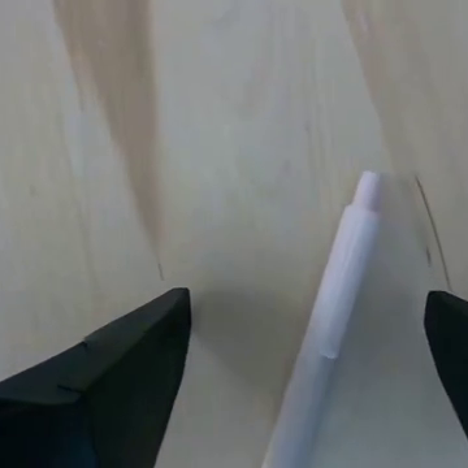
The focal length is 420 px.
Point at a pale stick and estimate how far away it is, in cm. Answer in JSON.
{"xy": [330, 324], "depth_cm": 12.2}
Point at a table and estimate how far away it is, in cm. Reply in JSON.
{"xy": [17, 155], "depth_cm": 12.1}
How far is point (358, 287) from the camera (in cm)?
12.4
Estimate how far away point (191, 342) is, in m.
0.121
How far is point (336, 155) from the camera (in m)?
0.131
